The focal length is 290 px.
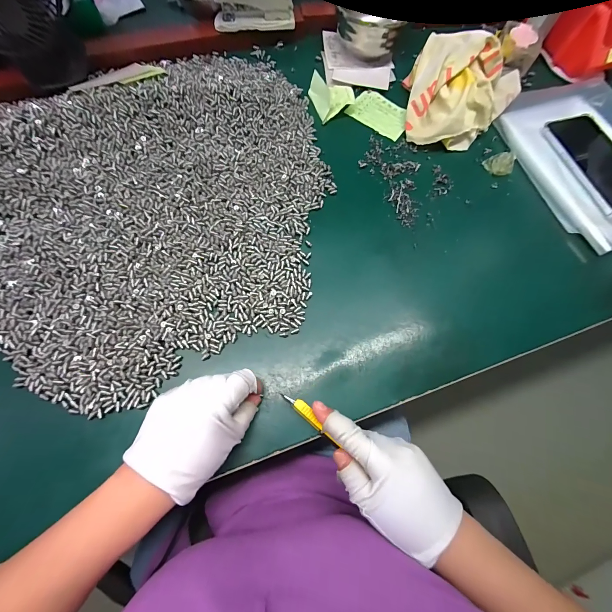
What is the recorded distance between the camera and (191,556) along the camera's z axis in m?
0.23

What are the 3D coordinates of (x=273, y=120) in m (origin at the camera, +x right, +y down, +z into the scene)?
(-0.047, -0.266, 0.410)

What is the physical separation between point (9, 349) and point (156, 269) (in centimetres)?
16.8

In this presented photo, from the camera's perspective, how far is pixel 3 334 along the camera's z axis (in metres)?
0.31

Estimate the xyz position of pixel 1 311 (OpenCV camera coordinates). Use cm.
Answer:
(-33.4, 0.6, 31.5)

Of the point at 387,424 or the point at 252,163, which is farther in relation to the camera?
the point at 387,424

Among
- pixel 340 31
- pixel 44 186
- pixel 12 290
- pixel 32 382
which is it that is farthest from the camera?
pixel 340 31

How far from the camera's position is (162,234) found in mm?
349

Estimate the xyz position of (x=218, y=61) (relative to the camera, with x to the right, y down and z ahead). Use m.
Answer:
(-0.140, -0.392, 0.458)

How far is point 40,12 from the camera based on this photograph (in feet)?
1.19

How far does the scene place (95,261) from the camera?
1.068 ft

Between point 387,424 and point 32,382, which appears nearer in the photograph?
point 32,382

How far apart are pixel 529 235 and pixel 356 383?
300 millimetres

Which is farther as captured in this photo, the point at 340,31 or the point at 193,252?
the point at 340,31

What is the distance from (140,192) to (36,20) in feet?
0.82

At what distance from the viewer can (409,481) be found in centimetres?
23.4

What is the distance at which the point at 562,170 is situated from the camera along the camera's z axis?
0.38m

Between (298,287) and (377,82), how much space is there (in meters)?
0.37

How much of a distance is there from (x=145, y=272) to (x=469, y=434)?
3.581 feet

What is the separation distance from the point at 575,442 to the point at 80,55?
139.6 cm

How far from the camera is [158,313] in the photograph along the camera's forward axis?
0.31 metres

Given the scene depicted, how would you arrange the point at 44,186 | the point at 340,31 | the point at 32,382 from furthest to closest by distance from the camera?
the point at 340,31, the point at 44,186, the point at 32,382

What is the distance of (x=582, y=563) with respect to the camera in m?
0.79
